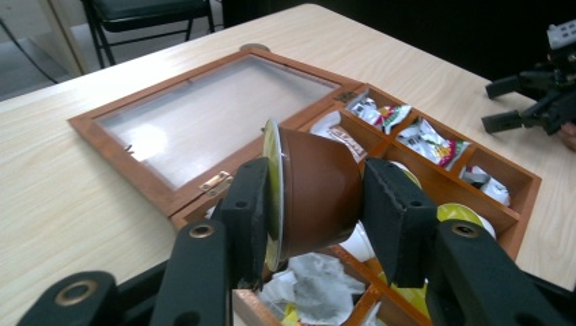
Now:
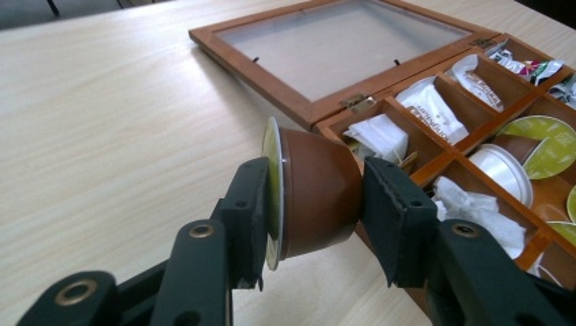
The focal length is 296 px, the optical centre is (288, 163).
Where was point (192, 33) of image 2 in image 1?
[70, 122]
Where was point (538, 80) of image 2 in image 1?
[390, 128]
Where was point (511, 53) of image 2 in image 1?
[373, 101]
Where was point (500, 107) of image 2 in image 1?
[362, 156]
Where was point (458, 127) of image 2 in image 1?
hidden
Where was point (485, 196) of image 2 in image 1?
[333, 258]
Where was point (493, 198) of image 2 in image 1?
[338, 260]
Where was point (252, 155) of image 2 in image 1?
[130, 245]
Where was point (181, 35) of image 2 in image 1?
[61, 124]
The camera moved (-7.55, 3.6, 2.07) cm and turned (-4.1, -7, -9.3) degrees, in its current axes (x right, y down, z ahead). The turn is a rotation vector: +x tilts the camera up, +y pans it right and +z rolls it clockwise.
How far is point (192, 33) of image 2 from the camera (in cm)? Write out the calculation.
Same point in image 1: (70, 122)
Lens distortion: small
With the camera's turn undone = (70, 122) rotated by (4.1, 7, 9.3) degrees = (129, 74)
Parallax in x = 129 − 192 = -63 px
Pixels from centre = 129 − 288 = -159 px
Depth = (focal length × move right − pixels from centre × move ahead) / parallax = (296 × (-7.55) − (-159) × 2.07) / (-63) = (-2234.8 − (-329.13)) / (-63) = -1905.67 / (-63) = 30.2 cm
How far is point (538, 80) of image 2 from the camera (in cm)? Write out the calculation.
Same point in image 1: (390, 128)
Lens distortion: small
With the camera's turn undone = (390, 128) rotated by (4.1, 7, 9.3) degrees = (440, 125)
Parallax in x = 440 − 538 = -98 px
Pixels from centre = 440 − 288 = 152 px
Depth = (focal length × move right − pixels from centre × move ahead) / parallax = (296 × (-7.55) − 152 × 2.07) / (-98) = (-2234.8 − 314.64) / (-98) = -2549.44 / (-98) = 26.0 cm
